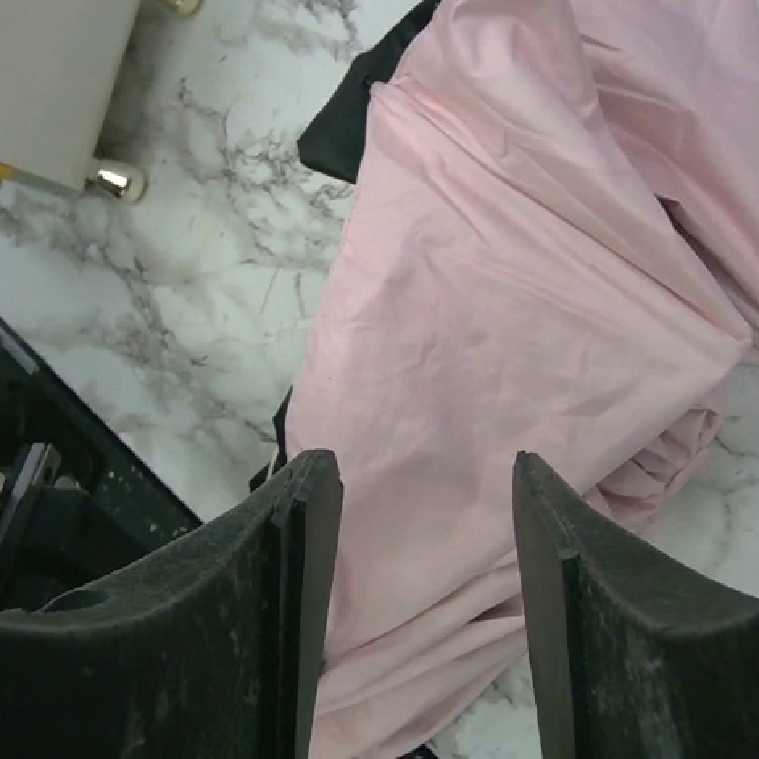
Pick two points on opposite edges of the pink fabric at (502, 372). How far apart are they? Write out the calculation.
Physical size ≈ 13.1 cm
Edge pixels: (302, 372), (725, 372)
Apparent size = 725 - 302 = 423 px
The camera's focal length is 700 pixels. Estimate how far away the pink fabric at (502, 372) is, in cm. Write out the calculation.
Distance = focal length × physical size / apparent size = 700 × 13.1 / 423 = 21.7 cm
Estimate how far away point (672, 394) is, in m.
0.206
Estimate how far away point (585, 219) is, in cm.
20.0
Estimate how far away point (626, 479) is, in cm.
23.7
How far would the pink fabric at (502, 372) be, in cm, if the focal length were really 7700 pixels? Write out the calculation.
Distance = focal length × physical size / apparent size = 7700 × 13.1 / 423 = 238.5 cm
